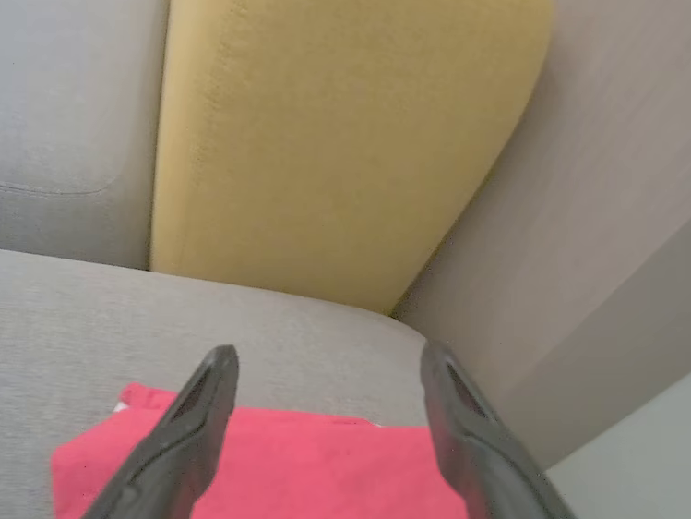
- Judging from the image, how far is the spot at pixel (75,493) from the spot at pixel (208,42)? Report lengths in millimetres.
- 339mm
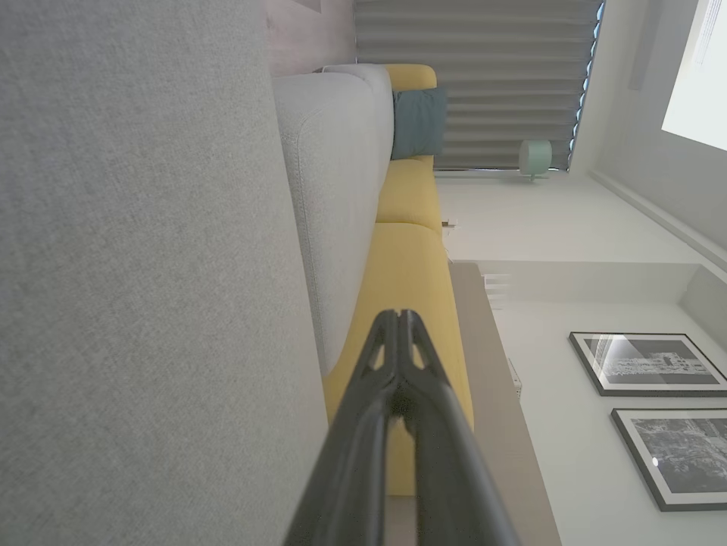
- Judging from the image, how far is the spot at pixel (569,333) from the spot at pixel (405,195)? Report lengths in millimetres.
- 1199mm
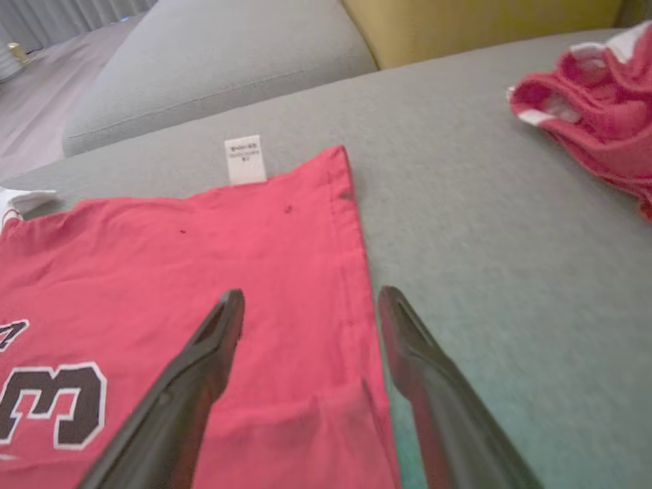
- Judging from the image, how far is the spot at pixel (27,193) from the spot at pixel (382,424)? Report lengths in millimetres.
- 339mm
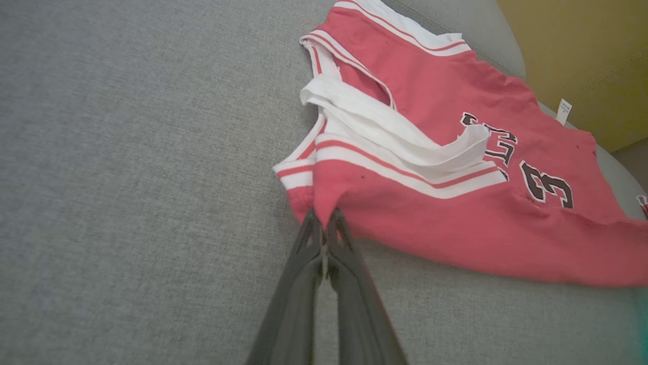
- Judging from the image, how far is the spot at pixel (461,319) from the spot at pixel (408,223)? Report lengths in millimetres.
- 77mm
